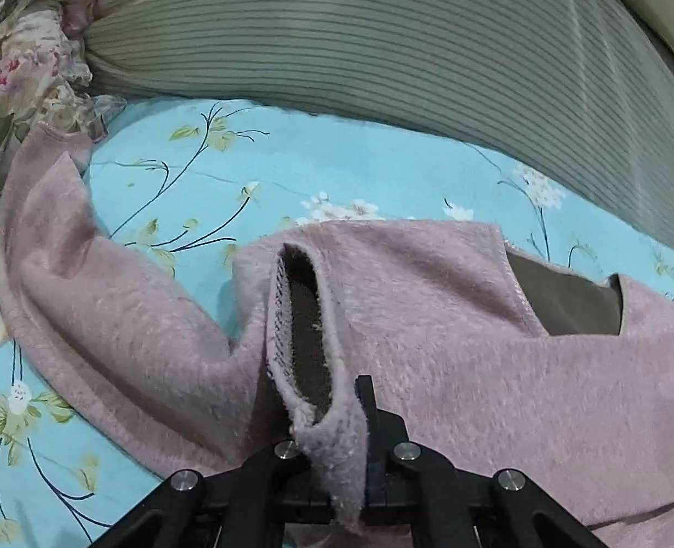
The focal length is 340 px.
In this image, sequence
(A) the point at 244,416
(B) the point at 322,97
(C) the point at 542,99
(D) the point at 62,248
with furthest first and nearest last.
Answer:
(B) the point at 322,97 > (C) the point at 542,99 > (D) the point at 62,248 > (A) the point at 244,416

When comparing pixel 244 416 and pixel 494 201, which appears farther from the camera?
pixel 494 201

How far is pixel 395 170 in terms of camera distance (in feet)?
0.958

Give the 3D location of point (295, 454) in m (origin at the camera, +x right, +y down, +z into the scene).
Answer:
(-0.011, 0.047, 0.080)

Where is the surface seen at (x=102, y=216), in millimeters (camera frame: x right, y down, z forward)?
(-182, -48, 215)

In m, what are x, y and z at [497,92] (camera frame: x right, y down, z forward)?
(0.163, -0.190, 0.285)

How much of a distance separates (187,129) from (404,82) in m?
0.226

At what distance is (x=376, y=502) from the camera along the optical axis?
66 mm

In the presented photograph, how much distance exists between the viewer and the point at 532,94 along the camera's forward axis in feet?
0.892

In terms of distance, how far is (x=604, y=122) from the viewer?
0.260 m

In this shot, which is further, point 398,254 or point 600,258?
point 600,258

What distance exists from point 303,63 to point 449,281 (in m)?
0.294

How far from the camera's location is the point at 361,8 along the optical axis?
0.272m

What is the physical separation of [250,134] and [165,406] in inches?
10.25

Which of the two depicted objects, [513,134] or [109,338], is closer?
[109,338]

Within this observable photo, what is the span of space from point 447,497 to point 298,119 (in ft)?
1.133

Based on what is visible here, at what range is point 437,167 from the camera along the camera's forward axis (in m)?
0.306

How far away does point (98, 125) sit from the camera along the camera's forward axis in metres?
0.307

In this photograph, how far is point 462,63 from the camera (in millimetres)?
279

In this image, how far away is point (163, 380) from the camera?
0.380ft

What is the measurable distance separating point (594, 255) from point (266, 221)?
0.322m

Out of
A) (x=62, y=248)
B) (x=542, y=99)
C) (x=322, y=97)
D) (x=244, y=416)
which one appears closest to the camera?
(x=244, y=416)

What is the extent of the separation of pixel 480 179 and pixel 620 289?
0.586ft
